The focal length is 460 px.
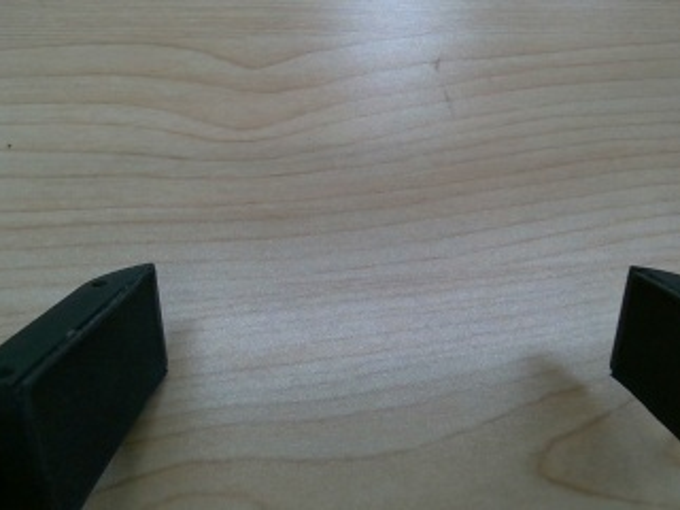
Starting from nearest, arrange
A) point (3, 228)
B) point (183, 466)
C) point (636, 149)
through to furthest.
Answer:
point (183, 466) < point (3, 228) < point (636, 149)

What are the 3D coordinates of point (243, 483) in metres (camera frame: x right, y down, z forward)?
(-0.018, 0.044, 0.088)

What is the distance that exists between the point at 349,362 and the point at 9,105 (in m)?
0.117

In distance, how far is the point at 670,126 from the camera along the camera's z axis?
13.8 centimetres

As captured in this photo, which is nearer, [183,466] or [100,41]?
[183,466]

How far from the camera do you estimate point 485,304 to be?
0.108 metres

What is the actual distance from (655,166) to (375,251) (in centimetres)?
8.8

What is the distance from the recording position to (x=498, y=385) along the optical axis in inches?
3.90

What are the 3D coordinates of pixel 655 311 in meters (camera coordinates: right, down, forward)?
(0.054, 0.010, 0.077)

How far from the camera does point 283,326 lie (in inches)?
4.06

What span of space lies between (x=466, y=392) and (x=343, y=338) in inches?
1.13

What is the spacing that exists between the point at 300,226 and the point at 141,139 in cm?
5.1

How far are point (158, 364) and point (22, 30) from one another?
4.79 inches

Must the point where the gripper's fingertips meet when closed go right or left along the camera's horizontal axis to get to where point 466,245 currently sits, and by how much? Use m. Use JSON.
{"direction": "right", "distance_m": 0.020}

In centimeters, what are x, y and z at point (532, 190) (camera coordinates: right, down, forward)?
(5.2, -1.8, 12.4)

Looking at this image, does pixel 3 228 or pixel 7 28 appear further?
pixel 7 28

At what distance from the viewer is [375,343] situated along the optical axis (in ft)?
0.335

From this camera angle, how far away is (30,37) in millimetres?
141

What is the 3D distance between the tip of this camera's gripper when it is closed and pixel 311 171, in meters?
0.037

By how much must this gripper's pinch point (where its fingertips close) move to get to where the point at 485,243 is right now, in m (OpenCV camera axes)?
(0.025, -0.010, 0.002)

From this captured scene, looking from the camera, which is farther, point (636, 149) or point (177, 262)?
point (636, 149)

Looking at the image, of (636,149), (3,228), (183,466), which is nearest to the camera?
(183,466)

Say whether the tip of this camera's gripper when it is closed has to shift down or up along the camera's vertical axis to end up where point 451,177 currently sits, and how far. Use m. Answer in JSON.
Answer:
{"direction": "up", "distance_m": 0.029}

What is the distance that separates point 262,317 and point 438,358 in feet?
0.132

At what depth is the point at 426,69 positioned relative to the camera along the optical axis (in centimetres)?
14.4

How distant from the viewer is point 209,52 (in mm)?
142

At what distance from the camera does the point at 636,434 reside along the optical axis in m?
0.096
